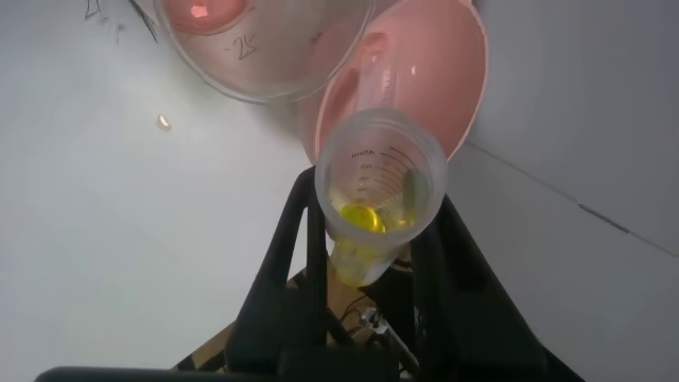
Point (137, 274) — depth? 10.4 inches
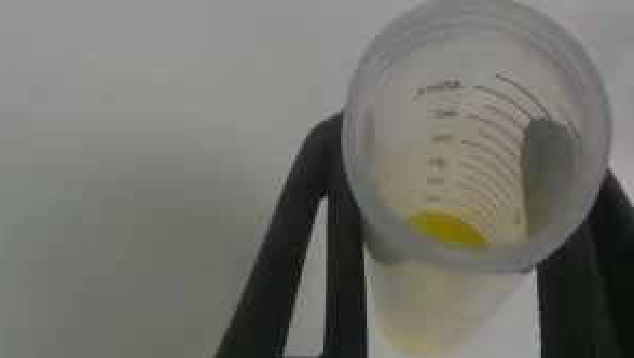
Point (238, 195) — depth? 12.3 inches
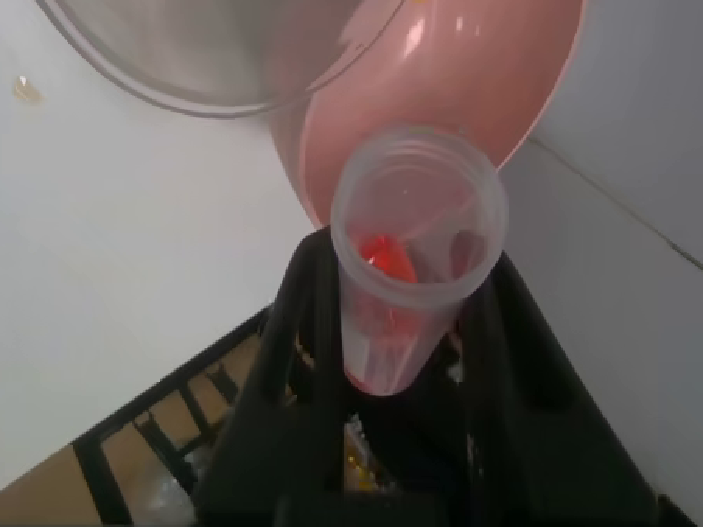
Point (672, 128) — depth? 11.9 inches
